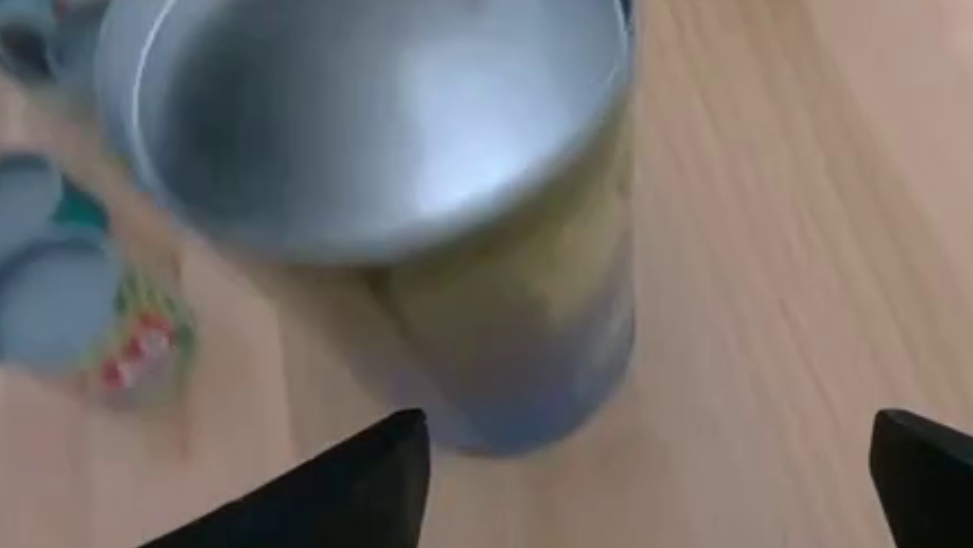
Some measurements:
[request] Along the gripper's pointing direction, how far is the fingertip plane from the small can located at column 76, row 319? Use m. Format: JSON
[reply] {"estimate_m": 0.177}
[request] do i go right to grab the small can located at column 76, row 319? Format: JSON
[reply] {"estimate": false}
